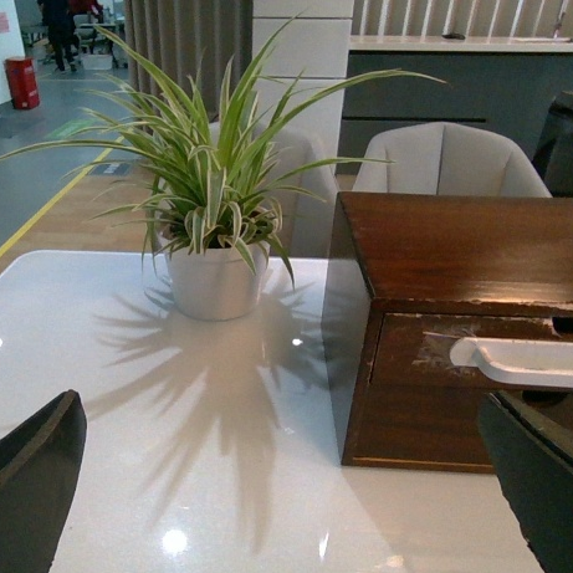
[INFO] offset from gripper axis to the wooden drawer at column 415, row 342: Right by 14.8 cm and down by 16.7 cm
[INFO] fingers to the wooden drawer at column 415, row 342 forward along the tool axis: 26.8 cm
